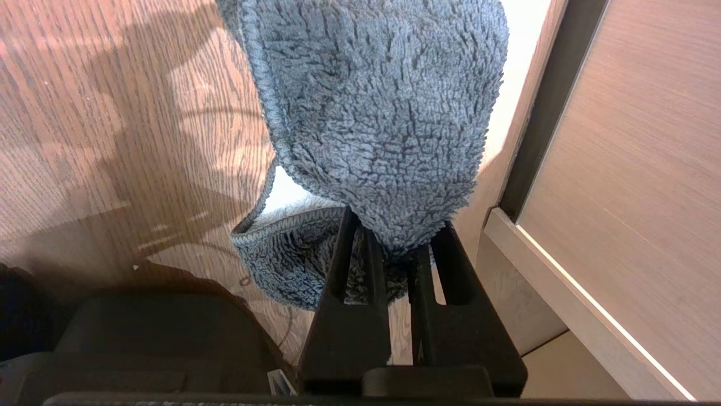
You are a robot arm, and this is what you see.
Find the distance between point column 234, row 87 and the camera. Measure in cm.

about 39.3 centimeters

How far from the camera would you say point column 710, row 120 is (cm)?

about 34.5 centimeters

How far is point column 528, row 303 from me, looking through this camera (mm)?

about 928 millimeters

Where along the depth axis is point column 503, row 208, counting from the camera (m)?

about 0.657 meters

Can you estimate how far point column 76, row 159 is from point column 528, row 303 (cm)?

about 96.7 centimeters

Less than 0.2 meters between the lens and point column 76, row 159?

no

